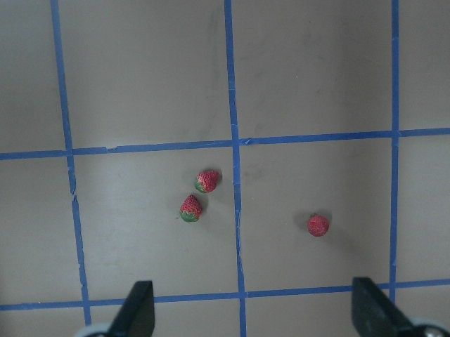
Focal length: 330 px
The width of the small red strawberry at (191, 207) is 3.0 cm.
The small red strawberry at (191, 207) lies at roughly 46.4 cm from the camera.
